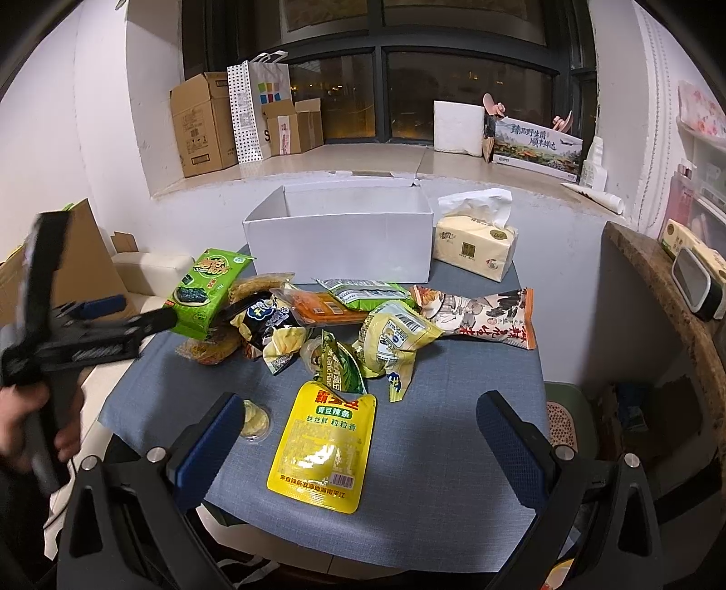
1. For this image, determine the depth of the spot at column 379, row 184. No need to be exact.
53 cm.
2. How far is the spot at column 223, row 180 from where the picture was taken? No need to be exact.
65 cm.
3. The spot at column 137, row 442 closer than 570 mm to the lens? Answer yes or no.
Yes.
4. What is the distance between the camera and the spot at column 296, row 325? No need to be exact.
31 cm.
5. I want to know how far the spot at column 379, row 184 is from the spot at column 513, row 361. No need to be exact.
42 cm.
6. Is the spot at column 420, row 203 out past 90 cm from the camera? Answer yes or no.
No.
